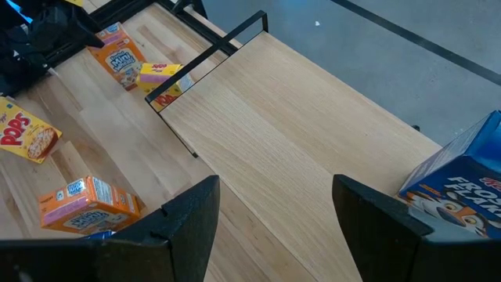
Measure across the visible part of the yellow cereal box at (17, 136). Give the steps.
True span ≈ 7.1 cm
Edge pixels: (9, 150), (31, 114)
Span in pixels = √((31 − 9)² + (150 − 114)²) = 42 px
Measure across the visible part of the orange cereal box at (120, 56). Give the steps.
True span ≈ 7.3 cm
Edge pixels: (105, 68), (135, 45)
Span in pixels = √((135 − 105)² + (68 − 45)²) = 38 px
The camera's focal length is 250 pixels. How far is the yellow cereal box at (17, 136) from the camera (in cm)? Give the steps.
Distance from the camera = focal length × true span ÷ span in pixels = 250 × 7.1 ÷ 42 = 42.3 cm
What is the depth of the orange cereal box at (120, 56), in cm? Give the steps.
Distance from the camera = focal length × true span ÷ span in pixels = 250 × 7.3 ÷ 38 = 48.0 cm
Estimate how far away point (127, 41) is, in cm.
47.3
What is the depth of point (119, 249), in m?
0.042
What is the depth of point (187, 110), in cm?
33.5
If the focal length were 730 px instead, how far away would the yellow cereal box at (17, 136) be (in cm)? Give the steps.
Distance from the camera = focal length × true span ÷ span in pixels = 730 × 7.1 ÷ 42 = 123.4 cm
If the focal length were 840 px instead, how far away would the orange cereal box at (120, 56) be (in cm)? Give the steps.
Distance from the camera = focal length × true span ÷ span in pixels = 840 × 7.3 ÷ 38 = 161.4 cm
